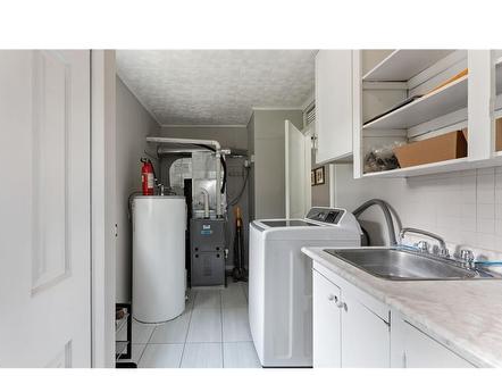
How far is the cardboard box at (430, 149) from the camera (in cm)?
95.4
